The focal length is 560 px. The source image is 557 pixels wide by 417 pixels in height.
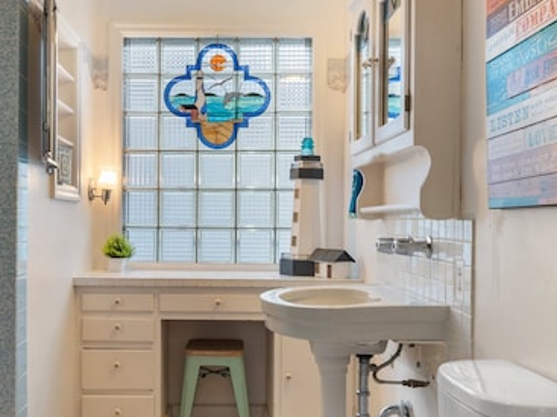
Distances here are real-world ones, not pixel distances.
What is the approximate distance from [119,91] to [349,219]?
1413 mm

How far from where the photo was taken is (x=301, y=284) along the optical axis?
8.63 ft

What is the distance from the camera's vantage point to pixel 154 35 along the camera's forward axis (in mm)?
3005

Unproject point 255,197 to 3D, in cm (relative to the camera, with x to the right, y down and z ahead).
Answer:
(-13, -6, 313)

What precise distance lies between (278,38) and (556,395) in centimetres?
254

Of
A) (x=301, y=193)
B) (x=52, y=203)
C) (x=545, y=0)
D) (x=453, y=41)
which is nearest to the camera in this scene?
(x=545, y=0)

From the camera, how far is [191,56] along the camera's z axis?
312cm

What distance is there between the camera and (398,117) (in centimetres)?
169

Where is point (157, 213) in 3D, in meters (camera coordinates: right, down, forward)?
(-0.68, 0.03, 3.06)

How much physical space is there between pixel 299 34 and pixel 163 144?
3.14ft

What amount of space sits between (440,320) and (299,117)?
1784mm

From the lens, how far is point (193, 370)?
261 centimetres

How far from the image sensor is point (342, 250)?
107 inches

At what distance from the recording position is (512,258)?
1265 millimetres

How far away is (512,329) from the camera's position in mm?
1255

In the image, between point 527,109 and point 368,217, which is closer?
point 527,109

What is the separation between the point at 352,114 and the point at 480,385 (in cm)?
147

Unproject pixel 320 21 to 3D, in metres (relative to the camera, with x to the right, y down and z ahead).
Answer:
(0.22, -1.01, 3.08)

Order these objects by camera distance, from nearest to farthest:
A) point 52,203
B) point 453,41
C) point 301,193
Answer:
point 453,41 < point 52,203 < point 301,193

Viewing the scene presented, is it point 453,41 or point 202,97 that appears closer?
point 453,41

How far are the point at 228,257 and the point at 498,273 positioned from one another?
1942 millimetres

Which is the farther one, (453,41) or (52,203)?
(52,203)

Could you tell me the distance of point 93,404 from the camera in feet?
8.15
